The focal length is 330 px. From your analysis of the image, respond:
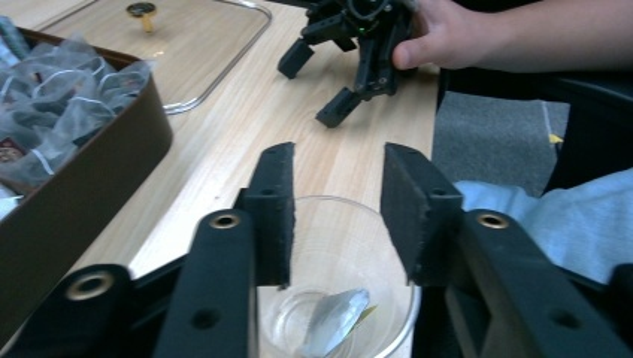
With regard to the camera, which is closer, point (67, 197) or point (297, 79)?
point (67, 197)

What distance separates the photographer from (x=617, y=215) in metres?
0.235

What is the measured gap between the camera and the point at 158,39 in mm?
392

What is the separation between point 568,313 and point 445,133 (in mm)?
1273

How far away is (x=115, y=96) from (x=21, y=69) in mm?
84

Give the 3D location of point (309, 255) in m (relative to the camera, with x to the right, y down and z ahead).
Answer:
(-0.005, 0.054, 0.227)

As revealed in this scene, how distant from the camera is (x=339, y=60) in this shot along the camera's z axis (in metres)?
0.383

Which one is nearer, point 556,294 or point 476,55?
point 556,294

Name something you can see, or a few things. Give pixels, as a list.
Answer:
- glass cup (341,252)

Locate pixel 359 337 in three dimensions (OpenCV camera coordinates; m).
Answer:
(0.025, 0.095, 0.192)

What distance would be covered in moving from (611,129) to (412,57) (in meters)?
0.239

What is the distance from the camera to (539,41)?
0.301 metres

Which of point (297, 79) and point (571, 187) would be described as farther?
point (571, 187)

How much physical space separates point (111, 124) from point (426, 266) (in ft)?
0.696

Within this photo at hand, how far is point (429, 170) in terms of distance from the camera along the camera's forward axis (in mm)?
92

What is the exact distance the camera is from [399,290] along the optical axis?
20.6cm

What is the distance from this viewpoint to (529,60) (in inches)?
12.35

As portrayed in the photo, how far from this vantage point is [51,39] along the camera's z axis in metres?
0.270
